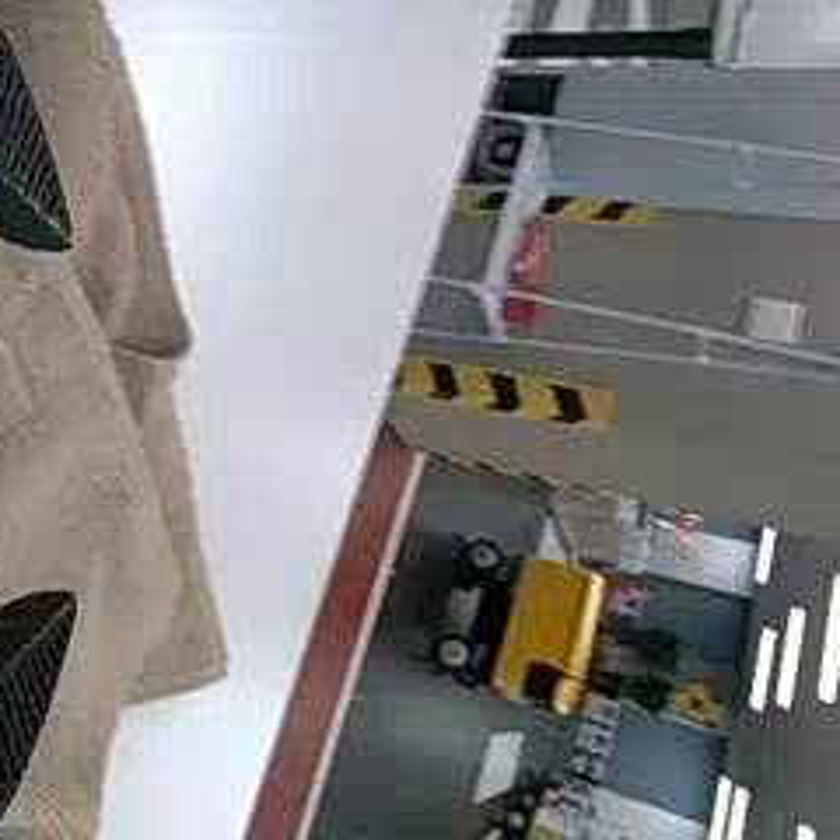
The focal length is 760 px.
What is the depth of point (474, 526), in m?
4.338
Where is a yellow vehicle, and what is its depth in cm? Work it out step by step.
Pixel: (537, 624)
Endpoints: (504, 693), (540, 562)
Size in the image = sqrt((540 - 504)^2 + (693 - 562)^2) = 136 px
Real size: about 69.2 cm
Distance = focal length * real size / size in the image = 760 * 69.2 / 136 = 386.7 cm
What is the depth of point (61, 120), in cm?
26.3
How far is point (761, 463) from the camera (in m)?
2.080
